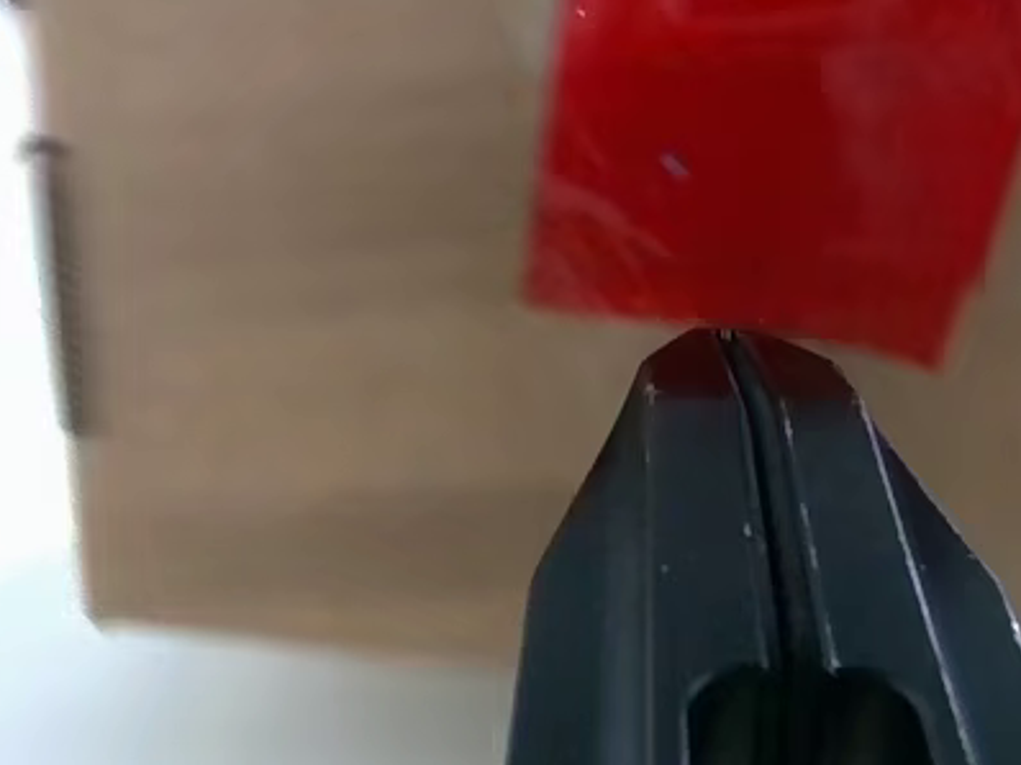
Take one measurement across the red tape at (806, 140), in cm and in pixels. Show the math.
True size ≈ 4.3 cm
Edge pixels: (548, 101), (1017, 172)
Apparent size = √((1017 − 548)² + (172 − 101)²) = 474 px
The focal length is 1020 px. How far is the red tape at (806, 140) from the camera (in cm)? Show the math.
Depth = focal length × true size / apparent size = 1020 × 4.3 / 474 = 9.3 cm
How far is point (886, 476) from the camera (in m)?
0.069
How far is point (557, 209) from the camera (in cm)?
9.3
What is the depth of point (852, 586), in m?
0.061
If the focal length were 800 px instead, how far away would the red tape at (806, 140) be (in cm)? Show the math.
Depth = focal length × true size / apparent size = 800 × 4.3 / 474 = 7.3 cm
